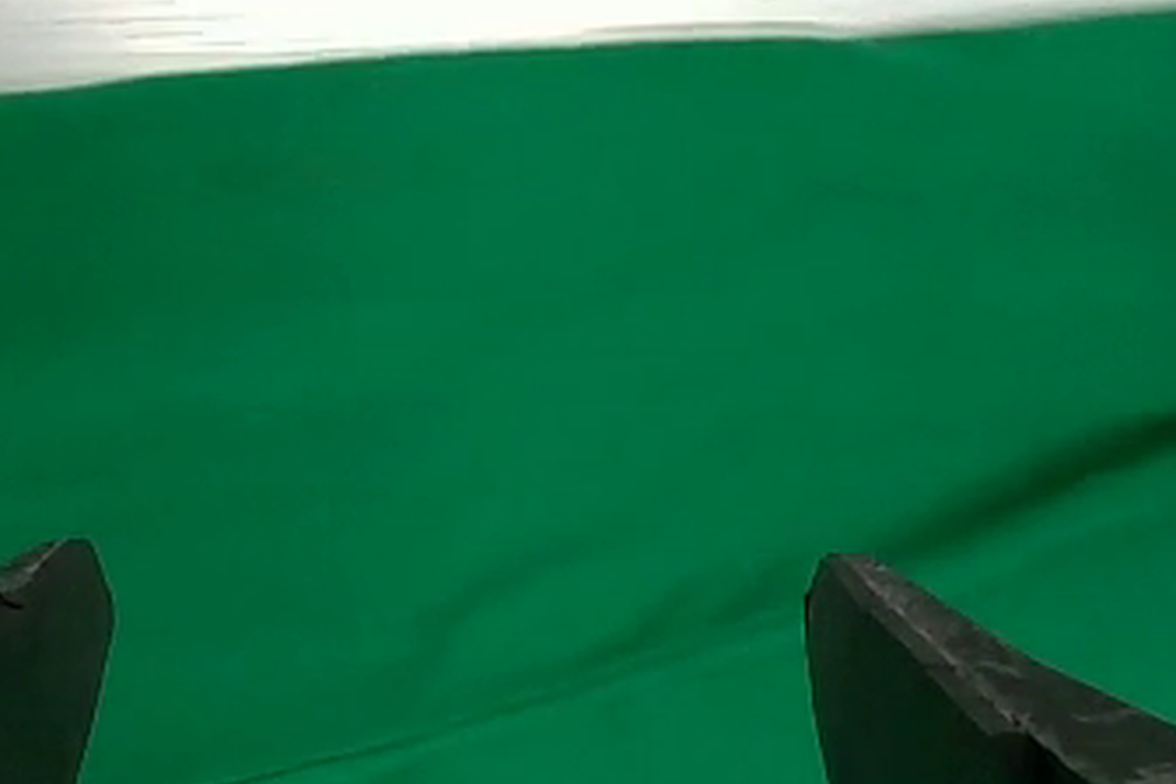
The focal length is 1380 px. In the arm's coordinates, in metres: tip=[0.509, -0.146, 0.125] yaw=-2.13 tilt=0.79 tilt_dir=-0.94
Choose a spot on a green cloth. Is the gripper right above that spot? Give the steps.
Green cloth: at (460, 393)
Where the gripper would land: (276, 433)
Error right in the picture ≈ 0.035 m
Error up in the picture ≈ 0.005 m
Picture right, in the arm's axes = (cos(yaw), sin(yaw)) = (cos(-2.13), sin(-2.13)) = (-0.531, -0.848)
Picture up, in the arm's axes = (-sin(yaw), cos(yaw)) = (0.848, -0.531)
Move = error right · picture right + error up · picture up = 0.035 · (-0.531, -0.848) + 0.005 · (0.848, -0.531) = (-0.014, -0.032) m
New position = tip + move = (0.509, -0.146) + (-0.014, -0.032) = (0.495, -0.178) m
Distance to move = √((-0.014)² + (-0.032)²) = 0.035 m
Lined up (within 0.02 m)? 0.035 ≥ 0.02, so no
